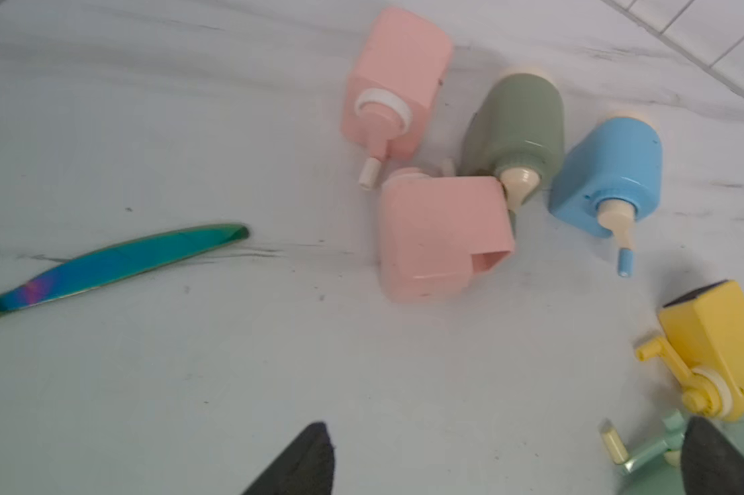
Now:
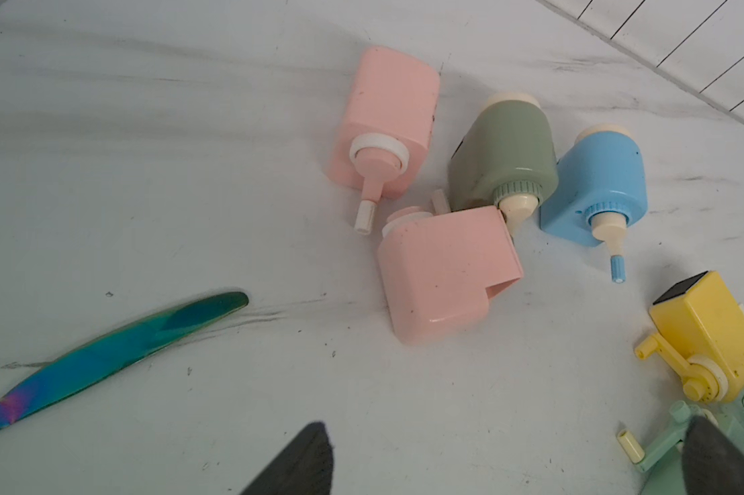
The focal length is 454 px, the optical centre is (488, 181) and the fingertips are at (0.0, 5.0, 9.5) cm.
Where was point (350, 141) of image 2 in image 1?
[356, 95]
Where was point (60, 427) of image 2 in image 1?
[70, 319]
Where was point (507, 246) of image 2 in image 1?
[502, 219]
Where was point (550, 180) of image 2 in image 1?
[554, 157]
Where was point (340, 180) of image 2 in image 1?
[351, 135]
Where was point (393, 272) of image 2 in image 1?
[385, 227]
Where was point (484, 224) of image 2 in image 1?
[479, 192]
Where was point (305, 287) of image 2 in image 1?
[305, 231]
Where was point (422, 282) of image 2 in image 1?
[405, 238]
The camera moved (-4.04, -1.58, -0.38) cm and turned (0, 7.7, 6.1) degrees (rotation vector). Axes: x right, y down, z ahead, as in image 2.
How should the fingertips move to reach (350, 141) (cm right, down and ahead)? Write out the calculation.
Same point in image 1: (356, 95)
Lens distortion: small
Corrected for the turn = (356, 95) rotated by (0, -7.7, -6.1) degrees = (278, 109)
Parallax in x = 278 - 350 = -72 px
Pixels from centre = 278 - 488 = -210 px
Depth = (focal length * move right - pixels from centre * move ahead) / parallax = (454 * (-4.04) - (-210) * (-0.38)) / (-72) = (-1834.16 - 79.8) / (-72) = -1913.96 / (-72) = 26.6 cm
Right of the camera = (x - centre x) * depth / focal length = (350 - 488) * 26.6 / 454 = -8.1 cm
Down from the camera = (y - centre y) * depth / focal length = (141 - 181) * 26.6 / 454 = -2.3 cm
Offset = (right, down, depth) - fingertips = (-8.1, -2.3, 26.6) - (0.0, 5.0, 9.5) = (-8.1, -7.3, 17.1) cm
Would closing now pinch that exact spot? no
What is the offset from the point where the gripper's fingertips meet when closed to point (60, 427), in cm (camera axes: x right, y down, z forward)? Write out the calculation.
Same point in image 1: (70, 319)
Lens distortion: small
Corrected for the turn = (70, 319) rotated by (0, -7.7, -6.1) degrees = (-38, 393)
Parallax in x = -38 - 60 = -98 px
Pixels from centre = -38 - 488 = -526 px
Depth = (focal length * move right - pixels from centre * move ahead) / parallax = (454 * (-4.04) - (-526) * (-0.38)) / (-98) = (-1834.16 - 199.88) / (-98) = -2034.04 / (-98) = 20.8 cm
Right of the camera: about -19.8 cm
Down from the camera: about 10.6 cm
Offset = (right, down, depth) - fingertips = (-19.8, 10.6, 20.8) - (0.0, 5.0, 9.5) = (-19.8, 5.6, 11.3) cm
Would closing now pinch that exact spot? no
